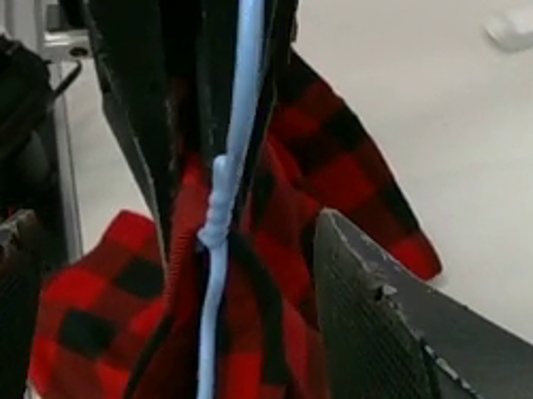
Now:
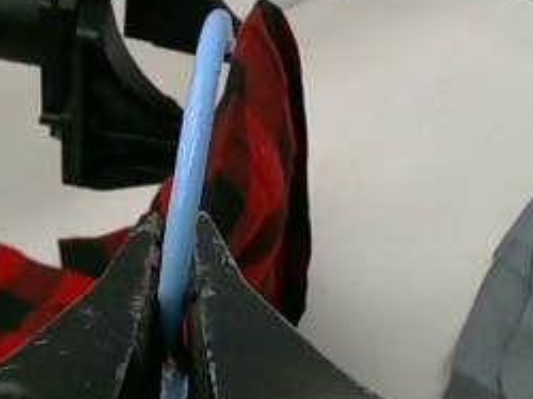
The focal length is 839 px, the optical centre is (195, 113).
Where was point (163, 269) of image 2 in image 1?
on the gripper
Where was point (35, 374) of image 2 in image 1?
on the gripper
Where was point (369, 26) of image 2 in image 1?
out of view
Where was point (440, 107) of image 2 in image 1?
out of view
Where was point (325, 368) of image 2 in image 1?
on the gripper
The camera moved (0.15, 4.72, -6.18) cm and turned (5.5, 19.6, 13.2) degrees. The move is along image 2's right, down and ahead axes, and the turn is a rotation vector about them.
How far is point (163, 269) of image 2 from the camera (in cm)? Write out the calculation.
In image 1: it moves with the camera, so can't triangulate
Estimated depth ≈ 11.4 cm
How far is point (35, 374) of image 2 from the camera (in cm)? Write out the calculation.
In image 1: it moves with the camera, so can't triangulate
Estimated depth ≈ 8.0 cm
